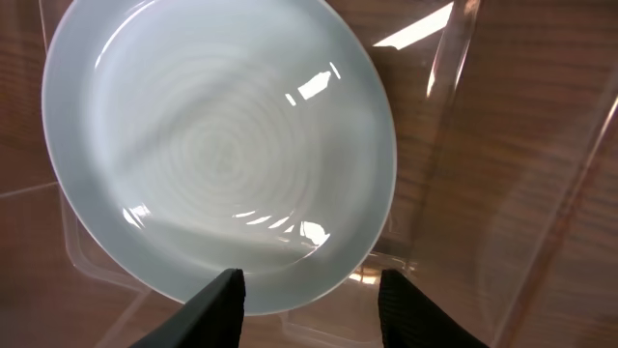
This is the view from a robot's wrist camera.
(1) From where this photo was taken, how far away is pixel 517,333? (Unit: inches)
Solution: ~7.4 in
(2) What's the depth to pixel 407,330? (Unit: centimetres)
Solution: ~6.9 cm
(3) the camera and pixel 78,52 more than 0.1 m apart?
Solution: yes
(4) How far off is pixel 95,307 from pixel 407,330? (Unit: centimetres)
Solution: ~29.1 cm
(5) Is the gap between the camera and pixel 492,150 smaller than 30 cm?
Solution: yes
